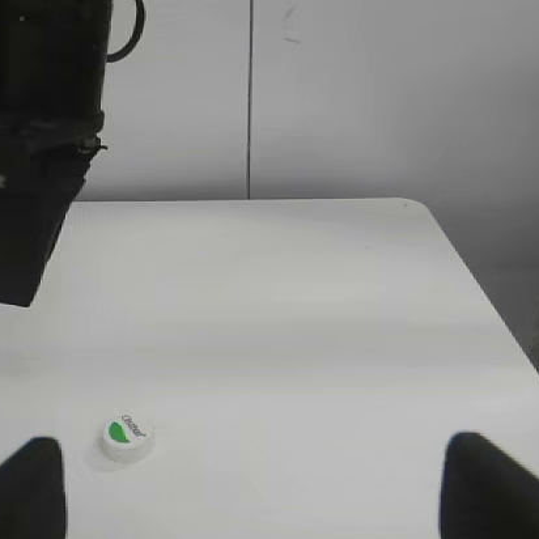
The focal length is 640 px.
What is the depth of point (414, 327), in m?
0.523
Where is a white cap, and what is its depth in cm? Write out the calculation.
Position in the image: (127, 438)
Opposite edges: (101, 438), (153, 438)
Span in the image = 153 − 101 = 52 px
Actual span ≈ 3.3 cm
Depth = focal length × actual span / span in the image = 640 × 3.3 / 52 = 40.6 cm
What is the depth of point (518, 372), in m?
0.473
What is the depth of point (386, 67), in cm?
69.4
